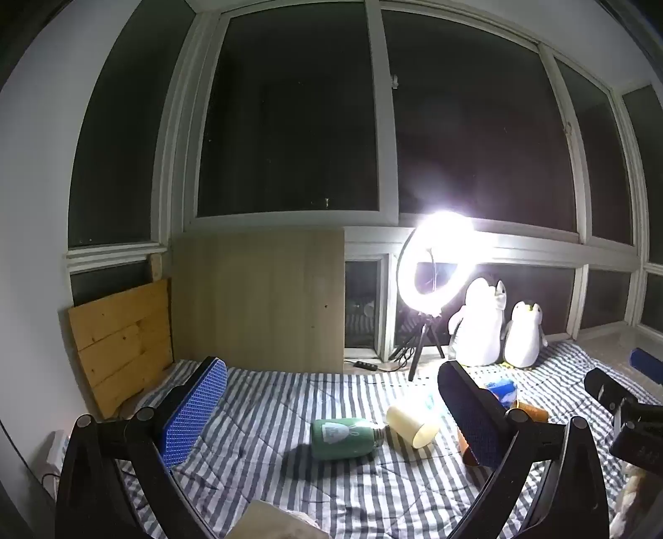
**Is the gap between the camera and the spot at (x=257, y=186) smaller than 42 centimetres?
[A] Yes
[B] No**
B

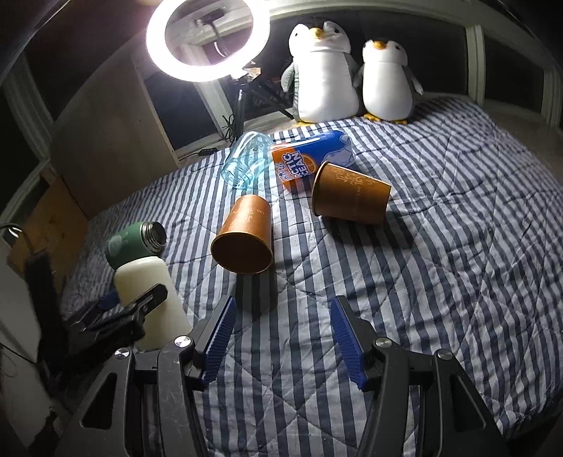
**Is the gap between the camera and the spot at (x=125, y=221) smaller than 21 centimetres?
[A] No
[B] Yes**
A

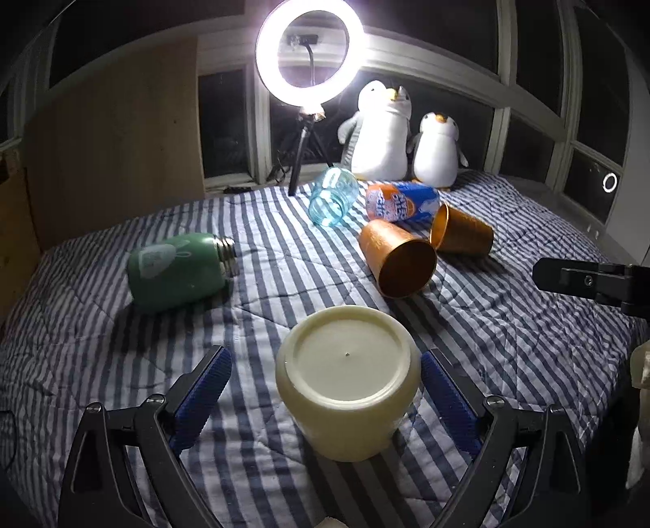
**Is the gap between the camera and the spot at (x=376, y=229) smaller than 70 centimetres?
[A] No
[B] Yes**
B

